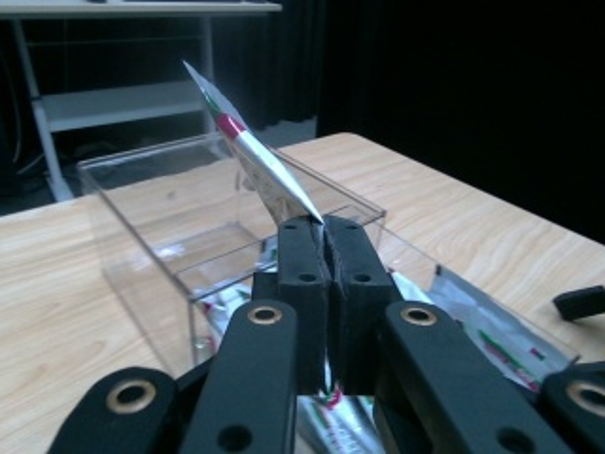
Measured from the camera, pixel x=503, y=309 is 229 millimetres away.
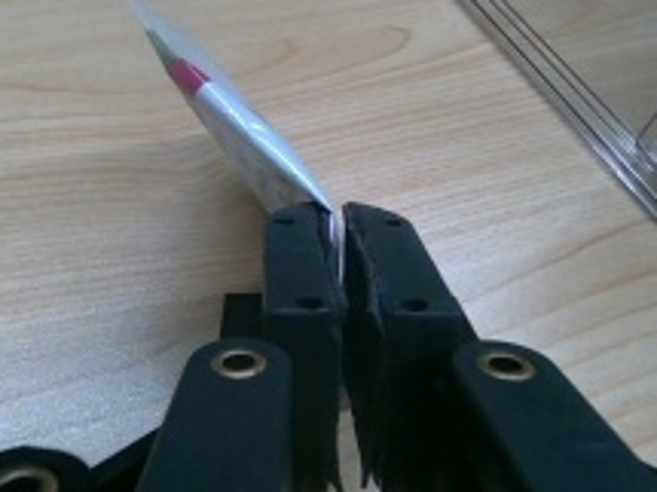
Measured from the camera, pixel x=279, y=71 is 206 millimetres away.
